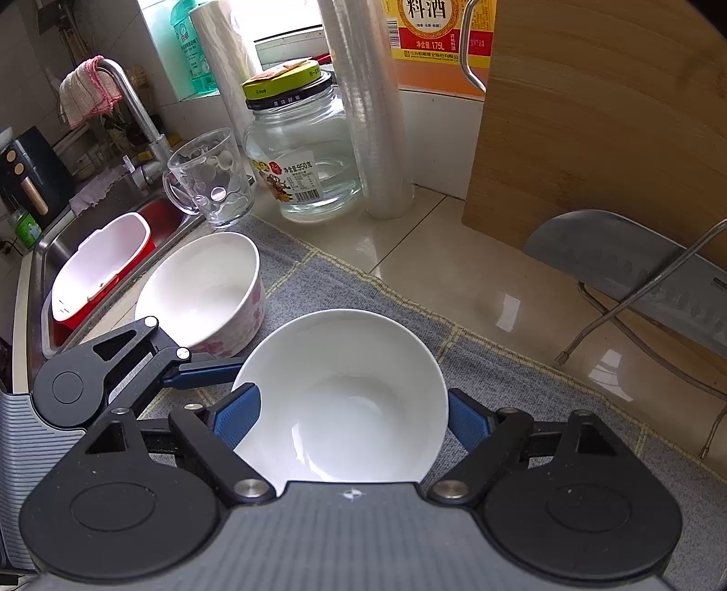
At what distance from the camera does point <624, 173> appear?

11.9 centimeters

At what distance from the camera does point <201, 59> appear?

44.7 centimeters

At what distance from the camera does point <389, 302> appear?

24.5 centimeters

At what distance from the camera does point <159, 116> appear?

66.0 centimeters

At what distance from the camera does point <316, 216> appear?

32.7 centimeters

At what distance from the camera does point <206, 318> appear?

26.8 centimeters

